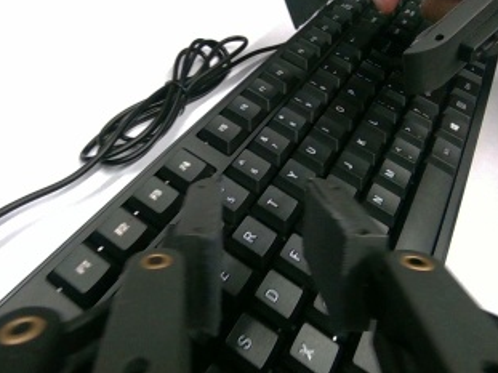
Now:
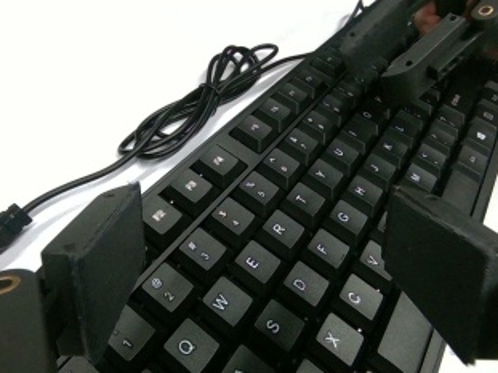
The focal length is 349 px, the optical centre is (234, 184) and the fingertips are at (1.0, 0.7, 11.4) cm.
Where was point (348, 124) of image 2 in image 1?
[320, 119]
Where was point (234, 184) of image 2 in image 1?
[202, 191]
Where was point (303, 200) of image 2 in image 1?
[275, 204]
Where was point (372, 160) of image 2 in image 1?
[345, 158]
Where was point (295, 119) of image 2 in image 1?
[266, 116]
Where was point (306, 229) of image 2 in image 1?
[279, 235]
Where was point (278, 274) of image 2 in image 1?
[249, 285]
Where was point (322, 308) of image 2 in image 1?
[296, 317]
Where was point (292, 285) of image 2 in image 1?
[264, 297]
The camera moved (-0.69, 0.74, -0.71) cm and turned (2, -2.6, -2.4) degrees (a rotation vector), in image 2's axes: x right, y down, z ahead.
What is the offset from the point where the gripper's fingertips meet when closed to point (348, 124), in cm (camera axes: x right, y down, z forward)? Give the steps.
Same point in image 1: (320, 119)
Lens distortion: small, but there's too little parallax to triangulate reliably
Depth ≈ 18.8 cm
Right of the camera = (x − centre x) × depth / focal length = (348 − 234) × 18.8 / 349 = 6.1 cm
Down from the camera = (y − centre y) × depth / focal length = (124 − 184) × 18.8 / 349 = -3.2 cm
Offset = (right, down, depth) − fingertips = (6.1, -3.2, 18.8) − (1.0, 0.7, 11.4) = (5.1, -3.9, 7.4) cm
Between the fingers? no
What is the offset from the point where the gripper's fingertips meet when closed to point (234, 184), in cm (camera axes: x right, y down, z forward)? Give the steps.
Same point in image 1: (202, 191)
Lens distortion: small
Without the rotation = (202, 191) rotated by (-2, 2.6, 2.4) degrees = (217, 202)
Disparity in y = 202 − 184 = 18 px
Pixels from centre = 202 − 184 = 18 px
Depth = (focal length × move down − pixels from centre × move ahead) / disparity = (349 × 0.74 − 18 × (-0.71)) / 18 = (258.26 − (-12.78)) / 18 = 271.04 / 18 = 15.1 cm
Right of the camera = (x − centre x) × depth / focal length = (234 − 234) × 15.1 / 349 = 0.0 cm
Down from the camera = (y − centre y) × depth / focal length = (184 − 184) × 15.1 / 349 = 0.0 cm
Offset = (right, down, depth) − fingertips = (0.0, 0.0, 15.1) − (1.0, 0.7, 11.4) = (-1.0, -0.7, 3.7) cm
Between the fingers? no
